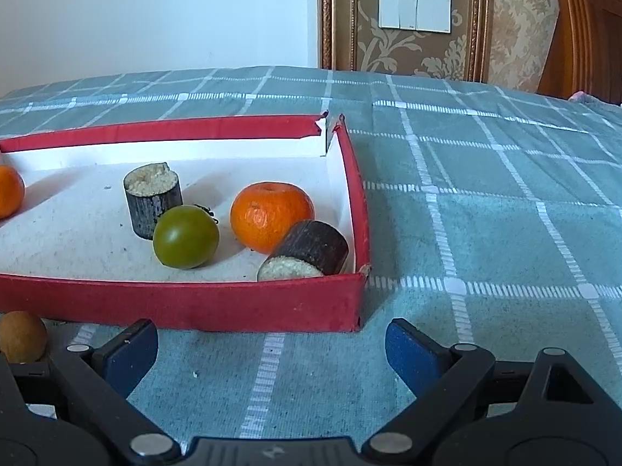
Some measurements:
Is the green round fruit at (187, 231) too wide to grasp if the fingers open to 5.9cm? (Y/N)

N

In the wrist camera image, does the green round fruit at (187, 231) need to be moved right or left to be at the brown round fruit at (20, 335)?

left

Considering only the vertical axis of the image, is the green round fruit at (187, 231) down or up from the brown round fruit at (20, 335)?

up

